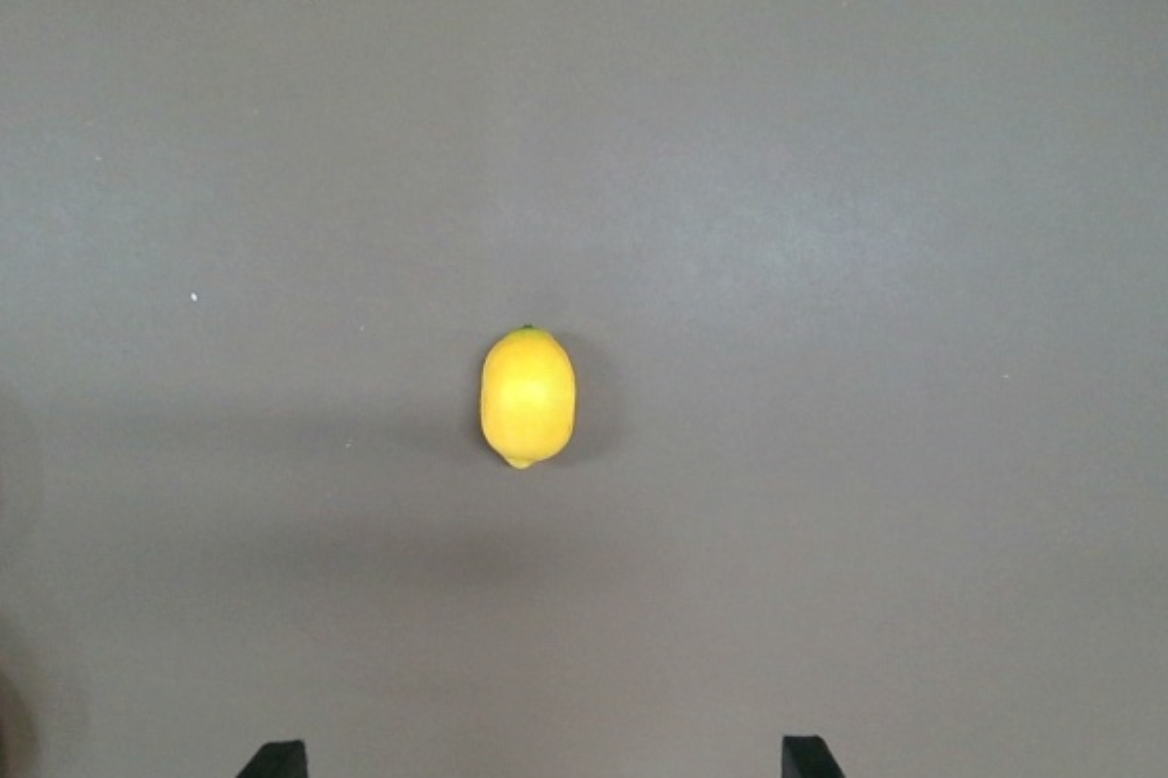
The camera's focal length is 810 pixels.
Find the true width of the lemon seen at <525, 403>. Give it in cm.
6.1 cm.
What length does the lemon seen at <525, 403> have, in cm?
9.1 cm.
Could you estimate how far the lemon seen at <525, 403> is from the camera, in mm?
508 mm.
